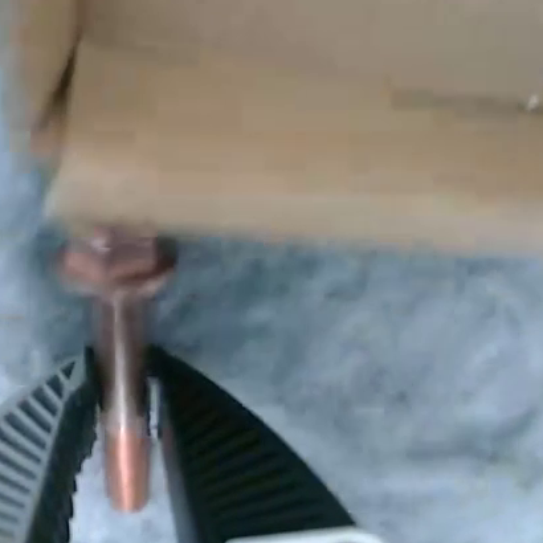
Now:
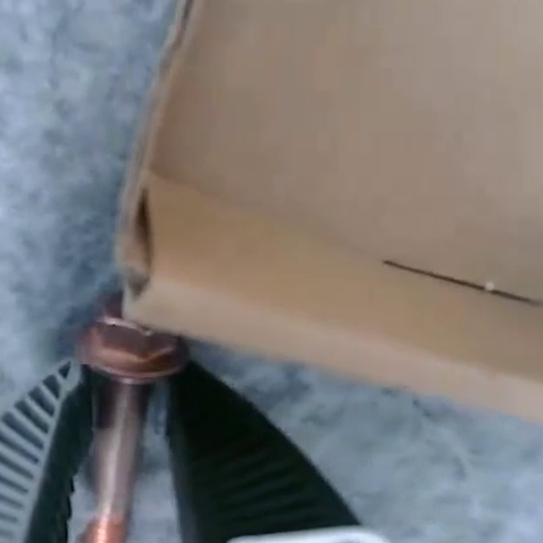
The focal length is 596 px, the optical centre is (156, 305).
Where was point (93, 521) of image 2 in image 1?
[115, 428]
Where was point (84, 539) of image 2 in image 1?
[110, 447]
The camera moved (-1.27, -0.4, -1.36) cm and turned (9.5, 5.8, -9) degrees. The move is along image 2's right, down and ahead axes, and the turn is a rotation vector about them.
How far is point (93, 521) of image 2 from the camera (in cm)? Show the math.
In image 1: (115, 428)
Lens distortion: small
Without the rotation = (115, 428) rotated by (-9.5, -5.8, 9) degrees = (22, 524)
Shift in x = 22 − 93 = -71 px
Pixels from centre = 22 − 156 = -134 px
Depth = (focal length × move right − pixels from centre × move ahead) ÷ shift = (596 × (-1.27) − (-134) × (-1.36)) ÷ (-71) = (-756.92 − 182.24) ÷ (-71) = -939.16 ÷ (-71) = 13.2 cm
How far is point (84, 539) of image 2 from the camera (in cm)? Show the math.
In image 1: (110, 447)
Lens distortion: small
Without the rotation = (110, 447) rotated by (-9.5, -5.8, 9) degrees = (13, 545)
Shift in x = 13 − 84 = -71 px
Pixels from centre = 13 − 156 = -143 px
Depth = (focal length × move right − pixels from centre × move ahead) ÷ shift = (596 × (-1.27) − (-143) × (-1.36)) ÷ (-71) = (-756.92 − 194.48) ÷ (-71) = -951.4 ÷ (-71) = 13.4 cm
